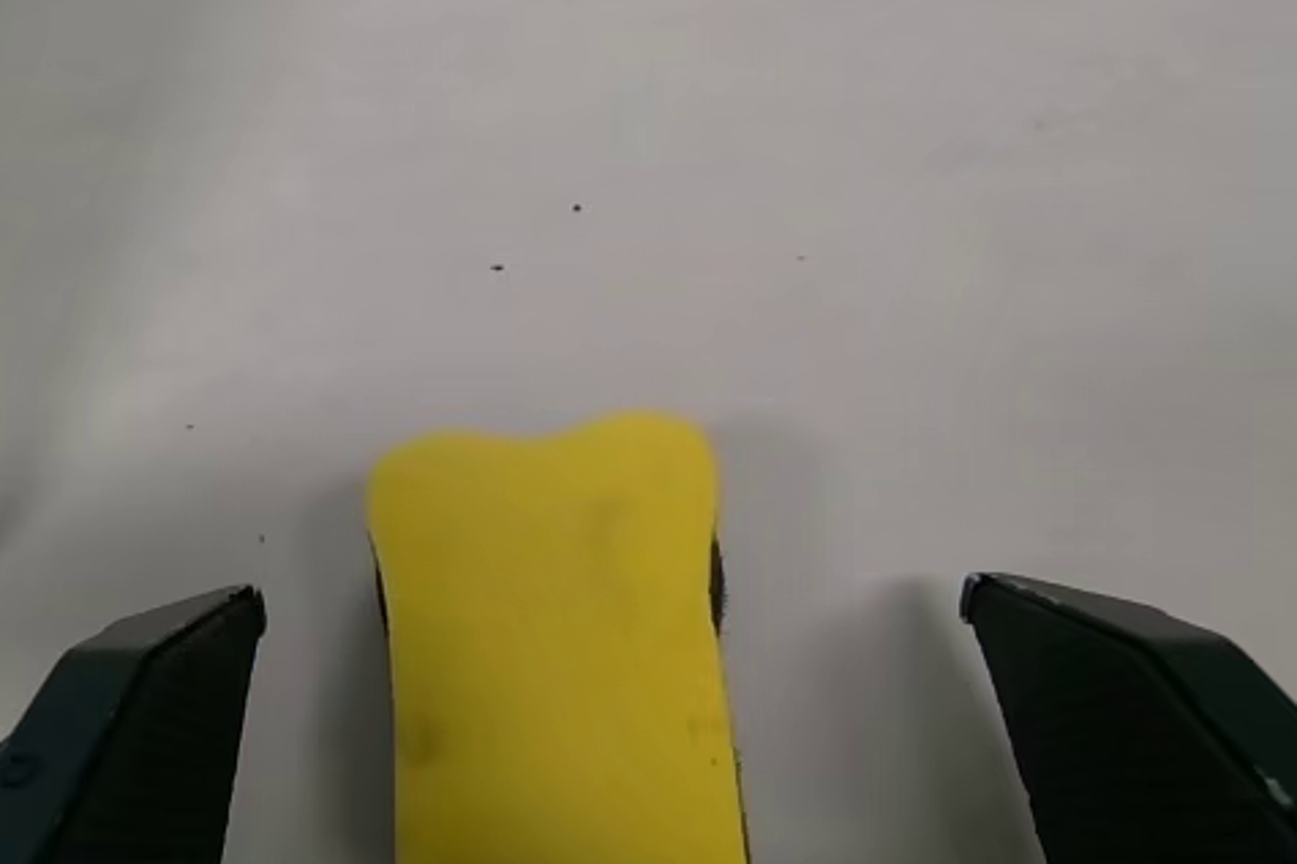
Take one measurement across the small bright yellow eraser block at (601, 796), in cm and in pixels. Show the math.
Actual size ≈ 2.8 cm
Opposite edges: (397, 799), (737, 795)
Size in pixels = √((737 - 397)² + (799 - 795)²) = 340 px
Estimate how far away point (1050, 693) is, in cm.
8.7
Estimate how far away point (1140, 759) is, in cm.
7.5
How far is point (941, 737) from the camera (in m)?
0.104
